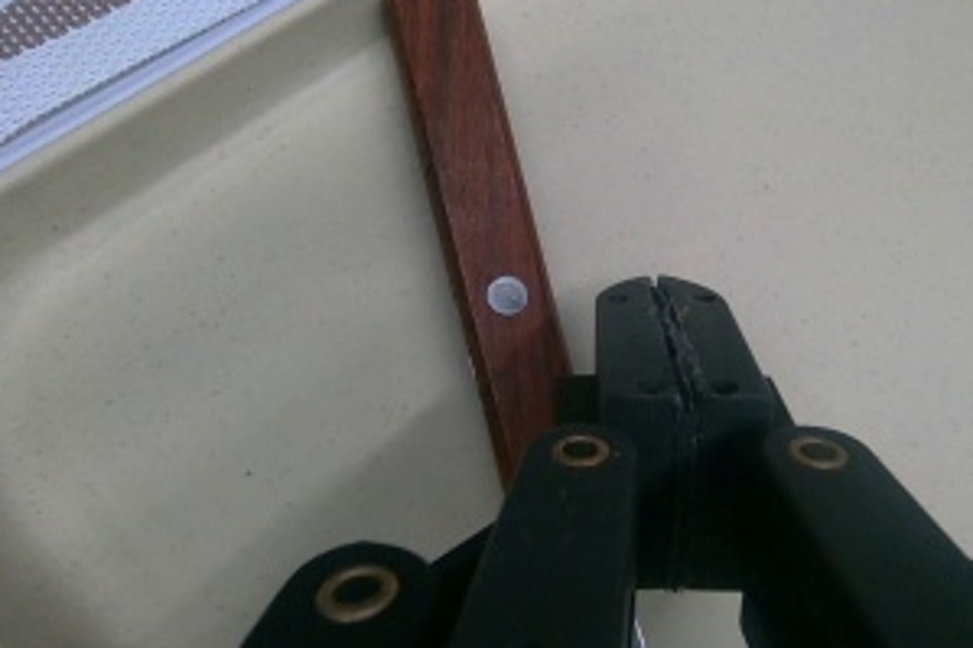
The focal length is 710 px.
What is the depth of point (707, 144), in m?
0.134
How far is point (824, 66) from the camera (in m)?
0.146
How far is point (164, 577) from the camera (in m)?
0.095
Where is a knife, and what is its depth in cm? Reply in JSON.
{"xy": [479, 210], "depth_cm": 9.8}
